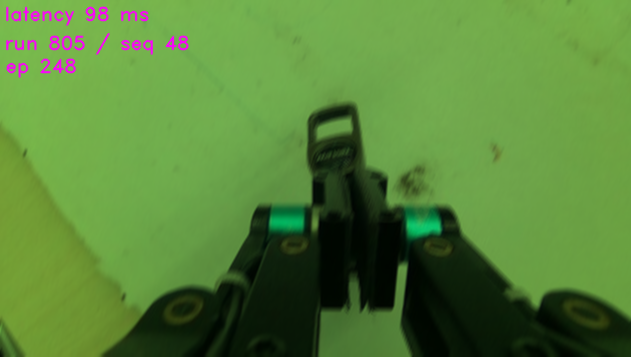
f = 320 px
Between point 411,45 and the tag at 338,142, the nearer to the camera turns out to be the tag at 338,142.
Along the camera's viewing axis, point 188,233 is twenty centimetres out.
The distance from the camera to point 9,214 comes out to twenty-two centimetres.
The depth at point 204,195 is twenty-one centimetres.
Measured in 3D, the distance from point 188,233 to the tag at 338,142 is twelve centimetres.
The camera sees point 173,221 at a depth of twenty-one centimetres.
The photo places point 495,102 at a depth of twenty-one centimetres.
